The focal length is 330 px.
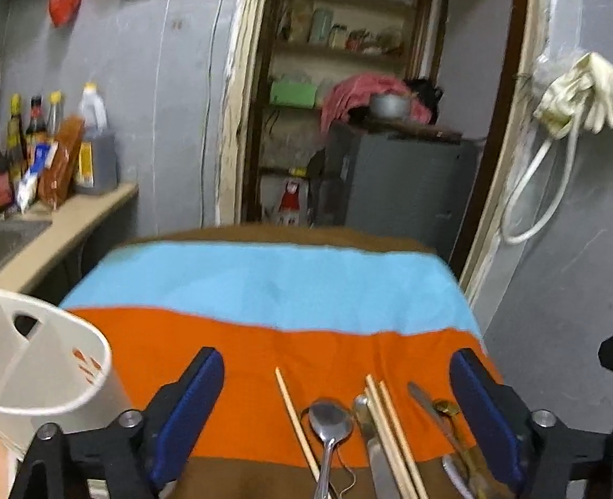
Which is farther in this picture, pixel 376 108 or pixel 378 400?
pixel 376 108

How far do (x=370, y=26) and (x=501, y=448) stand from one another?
2.18 metres

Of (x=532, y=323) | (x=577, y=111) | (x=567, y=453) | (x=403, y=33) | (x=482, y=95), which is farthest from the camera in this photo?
(x=403, y=33)

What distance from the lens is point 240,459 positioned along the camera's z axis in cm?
20.3

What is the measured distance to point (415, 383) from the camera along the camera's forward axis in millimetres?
287

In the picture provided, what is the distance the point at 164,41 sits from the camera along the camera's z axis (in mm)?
565

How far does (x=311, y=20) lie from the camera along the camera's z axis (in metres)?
1.60

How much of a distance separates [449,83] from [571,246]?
1.15m

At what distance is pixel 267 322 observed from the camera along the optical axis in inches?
13.34

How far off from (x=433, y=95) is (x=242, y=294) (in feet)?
5.34

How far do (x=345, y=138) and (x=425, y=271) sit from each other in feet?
3.00

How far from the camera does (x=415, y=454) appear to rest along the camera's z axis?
21.5 centimetres

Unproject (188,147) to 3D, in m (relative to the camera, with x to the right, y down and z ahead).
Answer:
(-0.273, -0.232, 0.687)

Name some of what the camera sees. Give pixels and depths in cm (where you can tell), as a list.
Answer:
- doorway (385,70)
- laid-out utensils (374,468): 20.2 cm

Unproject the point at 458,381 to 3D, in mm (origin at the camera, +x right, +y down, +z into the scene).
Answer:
(51, 45, 95)

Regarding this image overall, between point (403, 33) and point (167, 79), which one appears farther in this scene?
point (403, 33)

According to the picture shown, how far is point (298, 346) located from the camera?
0.32 meters

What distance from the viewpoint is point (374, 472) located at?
199 millimetres
